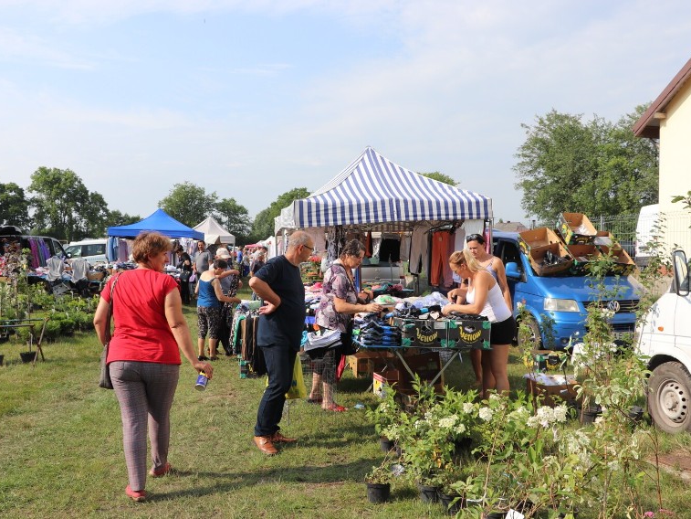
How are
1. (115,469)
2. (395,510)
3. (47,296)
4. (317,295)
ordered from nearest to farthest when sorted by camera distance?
(395,510)
(115,469)
(317,295)
(47,296)

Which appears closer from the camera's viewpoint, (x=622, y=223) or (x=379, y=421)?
(x=379, y=421)

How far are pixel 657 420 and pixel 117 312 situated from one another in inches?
183

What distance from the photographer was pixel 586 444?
2.89 meters

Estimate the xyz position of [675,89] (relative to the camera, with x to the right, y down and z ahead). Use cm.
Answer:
(948, -490, 1765)

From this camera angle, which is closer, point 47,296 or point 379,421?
point 379,421

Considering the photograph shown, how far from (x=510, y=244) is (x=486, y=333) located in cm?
569

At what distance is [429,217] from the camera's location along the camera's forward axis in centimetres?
956

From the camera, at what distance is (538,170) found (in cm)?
4247

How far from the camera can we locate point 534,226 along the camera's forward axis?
60.9 ft

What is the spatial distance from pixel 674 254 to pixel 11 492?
216 inches

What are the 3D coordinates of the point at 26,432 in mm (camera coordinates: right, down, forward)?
(-3072, 1668, 5845)

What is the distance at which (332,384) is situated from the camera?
6432mm

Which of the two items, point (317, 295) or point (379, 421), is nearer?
point (379, 421)

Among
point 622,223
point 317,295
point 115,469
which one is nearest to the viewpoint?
point 115,469

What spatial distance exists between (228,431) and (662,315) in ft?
13.5

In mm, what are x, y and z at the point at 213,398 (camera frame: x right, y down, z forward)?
(-1563, 1644, 7182)

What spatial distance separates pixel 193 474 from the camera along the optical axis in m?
4.68

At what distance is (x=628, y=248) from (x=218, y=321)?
1124cm

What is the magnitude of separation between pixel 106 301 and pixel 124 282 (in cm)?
19

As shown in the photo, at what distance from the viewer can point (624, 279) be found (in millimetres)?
9416

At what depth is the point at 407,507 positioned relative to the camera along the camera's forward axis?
394cm

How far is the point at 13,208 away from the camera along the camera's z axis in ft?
214
